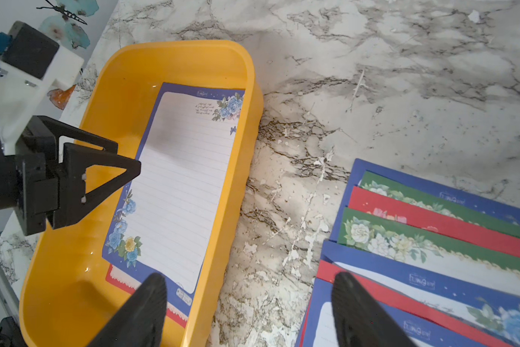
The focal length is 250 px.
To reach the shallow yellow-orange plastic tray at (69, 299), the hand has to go left.
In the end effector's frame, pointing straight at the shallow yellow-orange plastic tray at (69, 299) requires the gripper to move down.
